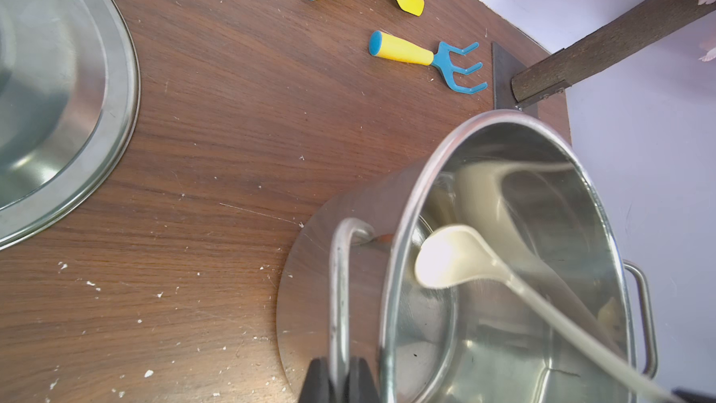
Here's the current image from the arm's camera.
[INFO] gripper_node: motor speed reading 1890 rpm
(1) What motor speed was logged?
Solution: The logged motor speed was 1890 rpm.
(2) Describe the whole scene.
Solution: A large, shiny metal pot with two handles is on a brown wood-grain surface, with a cream-coloured spoon or ladle reaching into it. A round metal item is at the left, and a small blue and yellow rake lies near the top. The surface has scattered white specks, and a pale wall is at the right.
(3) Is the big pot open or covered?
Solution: Open, nothing covering it
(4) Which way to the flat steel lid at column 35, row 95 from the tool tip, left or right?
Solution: left
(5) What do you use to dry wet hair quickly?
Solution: A hair dryer
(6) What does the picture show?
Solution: It shows a pale long-handled spoon or ladle in a large metal pot on a brown wood-grain surface, with a small toy-like rake and a round metal item nearby.
